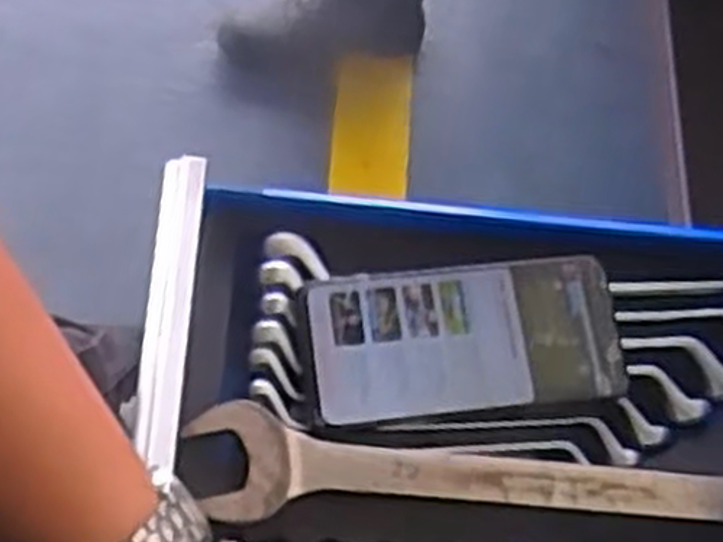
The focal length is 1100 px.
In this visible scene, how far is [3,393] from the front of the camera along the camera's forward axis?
0.410 meters

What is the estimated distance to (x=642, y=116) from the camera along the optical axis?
1508 millimetres

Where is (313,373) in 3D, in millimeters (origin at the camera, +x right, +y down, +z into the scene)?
(-24, 51, 556)

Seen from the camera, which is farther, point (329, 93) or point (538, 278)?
point (329, 93)

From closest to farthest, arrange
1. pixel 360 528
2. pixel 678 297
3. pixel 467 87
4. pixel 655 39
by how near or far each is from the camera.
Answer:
pixel 360 528
pixel 678 297
pixel 655 39
pixel 467 87

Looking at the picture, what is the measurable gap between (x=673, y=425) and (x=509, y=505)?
0.102 metres

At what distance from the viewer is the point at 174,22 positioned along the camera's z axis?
160.0cm

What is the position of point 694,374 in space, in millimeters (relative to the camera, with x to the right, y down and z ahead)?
(174, 53, 588)

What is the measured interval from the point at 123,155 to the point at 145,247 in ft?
0.444

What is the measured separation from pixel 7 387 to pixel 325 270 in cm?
20.3

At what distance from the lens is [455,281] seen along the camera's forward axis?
0.572 metres

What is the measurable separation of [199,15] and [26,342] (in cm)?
125.7

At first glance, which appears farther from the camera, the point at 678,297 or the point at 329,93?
the point at 329,93

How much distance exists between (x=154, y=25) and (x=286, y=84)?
225mm

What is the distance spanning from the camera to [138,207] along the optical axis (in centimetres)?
155.3

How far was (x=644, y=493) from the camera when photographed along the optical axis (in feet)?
1.805

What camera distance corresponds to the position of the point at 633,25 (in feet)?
4.838

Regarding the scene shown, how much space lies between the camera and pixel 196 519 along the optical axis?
0.447 m

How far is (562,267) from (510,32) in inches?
41.92

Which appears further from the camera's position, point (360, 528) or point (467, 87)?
point (467, 87)

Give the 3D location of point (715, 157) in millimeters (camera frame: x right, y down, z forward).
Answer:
(483, -157, 1519)

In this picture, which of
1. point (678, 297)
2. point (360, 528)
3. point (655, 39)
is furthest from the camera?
point (655, 39)

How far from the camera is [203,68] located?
1582 mm
